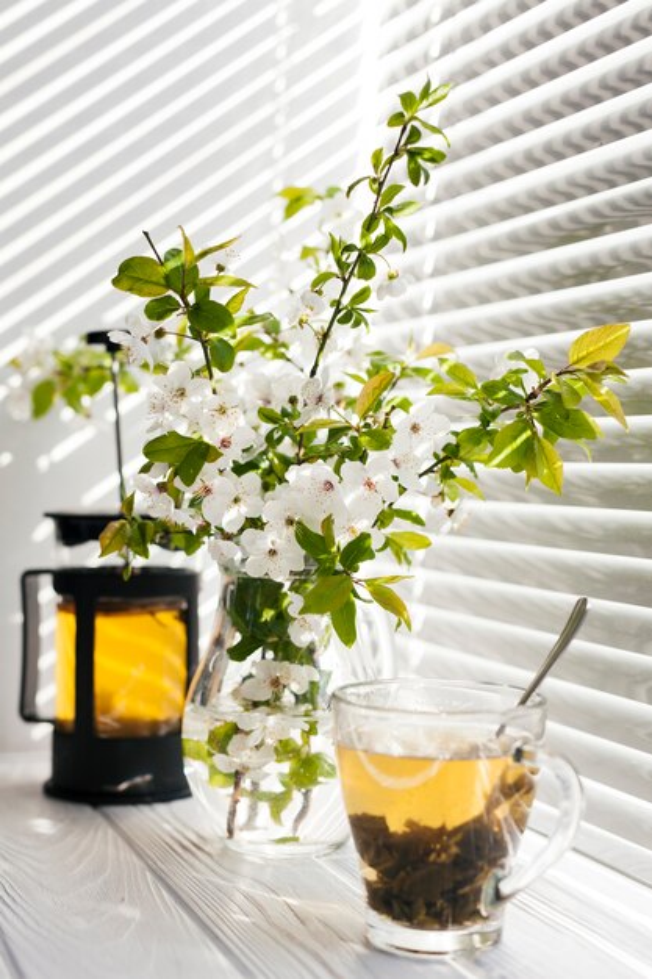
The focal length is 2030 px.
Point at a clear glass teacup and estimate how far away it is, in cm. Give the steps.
Pixel: (443, 807)
Endpoints: (440, 682), (449, 951)
Apparent size = √((449 − 440)² + (951 − 682)²) = 269 px
Real size ≈ 10.6 cm
Depth = focal length × real size / apparent size = 2030 × 10.6 / 269 = 80.0 cm
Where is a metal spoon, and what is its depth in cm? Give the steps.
Pixel: (554, 652)
Endpoints: (497, 737), (587, 599)
Apparent size = √((587 − 497)² + (737 − 599)²) = 165 px
Real size ≈ 6.6 cm
Depth = focal length × real size / apparent size = 2030 × 6.6 / 165 = 81.2 cm
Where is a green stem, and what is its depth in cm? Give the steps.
Pixel: (357, 260)
Endpoints: (310, 376), (407, 122)
Apparent size = √((407 − 310)² + (376 − 122)²) = 272 px
Real size ≈ 11.9 cm
Depth = focal length × real size / apparent size = 2030 × 11.9 / 272 = 88.8 cm
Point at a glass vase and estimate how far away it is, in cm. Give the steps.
Pixel: (271, 720)
Endpoints: (268, 579), (271, 854)
Apparent size = √((271 − 268)² + (854 − 579)²) = 275 px
Real size ≈ 12.6 cm
Depth = focal length × real size / apparent size = 2030 × 12.6 / 275 = 93.0 cm
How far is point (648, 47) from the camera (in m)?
0.93
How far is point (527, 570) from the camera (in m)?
1.03
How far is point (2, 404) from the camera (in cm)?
119.4
